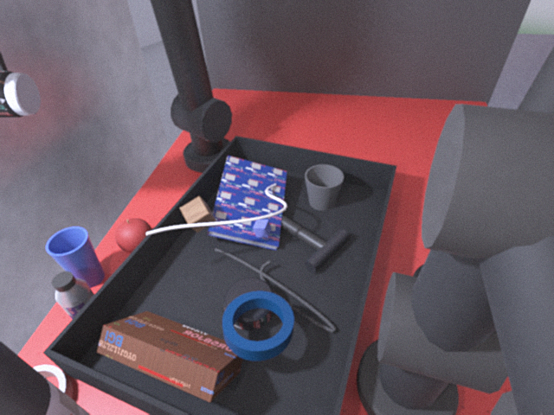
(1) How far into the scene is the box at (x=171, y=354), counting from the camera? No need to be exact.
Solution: 45 cm
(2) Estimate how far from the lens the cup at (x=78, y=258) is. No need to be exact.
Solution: 58 cm
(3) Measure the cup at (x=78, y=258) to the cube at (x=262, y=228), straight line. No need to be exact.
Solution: 32 cm
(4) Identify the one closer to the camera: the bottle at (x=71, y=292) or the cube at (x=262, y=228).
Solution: the bottle
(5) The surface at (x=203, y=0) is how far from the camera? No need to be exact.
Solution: 108 cm
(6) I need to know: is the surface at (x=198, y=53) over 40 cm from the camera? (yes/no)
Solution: yes
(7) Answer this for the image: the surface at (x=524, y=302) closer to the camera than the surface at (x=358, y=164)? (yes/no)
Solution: yes
